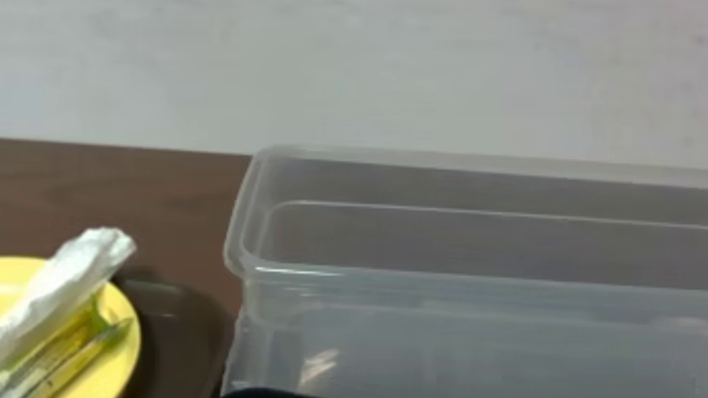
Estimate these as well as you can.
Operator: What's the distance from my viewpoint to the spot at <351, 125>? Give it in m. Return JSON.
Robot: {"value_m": 0.612}
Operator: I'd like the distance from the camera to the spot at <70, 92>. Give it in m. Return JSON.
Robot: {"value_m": 0.602}
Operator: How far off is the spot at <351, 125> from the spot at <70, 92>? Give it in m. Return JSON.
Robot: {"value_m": 0.262}
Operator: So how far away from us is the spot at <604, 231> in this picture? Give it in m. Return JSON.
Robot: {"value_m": 0.400}
